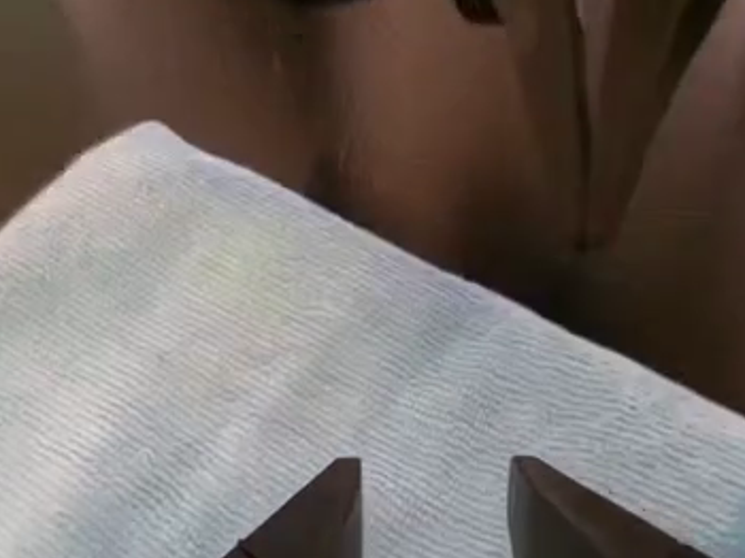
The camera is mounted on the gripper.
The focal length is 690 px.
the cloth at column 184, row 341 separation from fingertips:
3.8 inches
